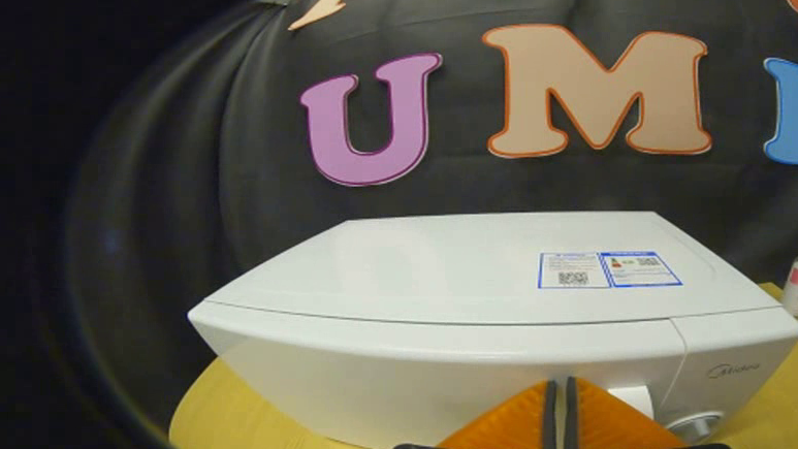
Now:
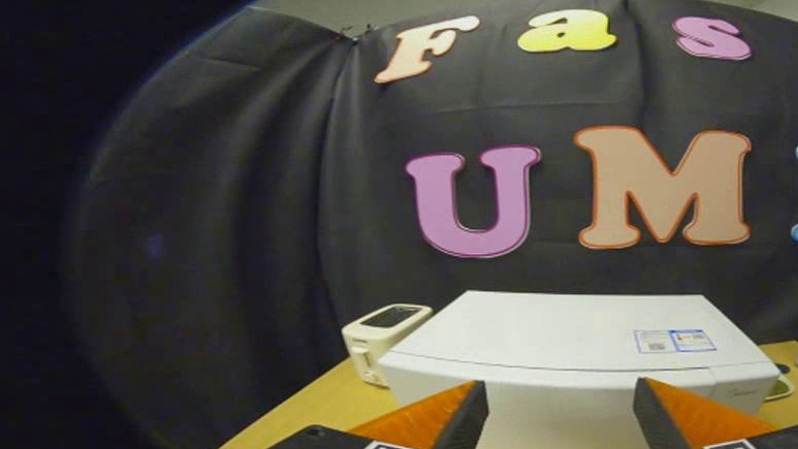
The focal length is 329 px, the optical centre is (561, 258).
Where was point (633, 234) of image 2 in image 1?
[558, 139]
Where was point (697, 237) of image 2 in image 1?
[644, 145]
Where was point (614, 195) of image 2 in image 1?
[532, 93]
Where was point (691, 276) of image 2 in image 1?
[639, 194]
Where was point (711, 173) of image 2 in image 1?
[659, 73]
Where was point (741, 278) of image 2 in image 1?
[703, 200]
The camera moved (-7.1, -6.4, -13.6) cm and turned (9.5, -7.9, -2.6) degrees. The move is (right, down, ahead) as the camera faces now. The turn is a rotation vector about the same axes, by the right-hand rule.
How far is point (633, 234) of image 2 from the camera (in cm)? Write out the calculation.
In image 1: (558, 139)
Lens distortion: too large to triangulate
Depth ≈ 64.3 cm
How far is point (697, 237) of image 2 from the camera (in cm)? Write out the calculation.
In image 1: (644, 145)
Lens distortion: too large to triangulate
Depth ≈ 63.6 cm
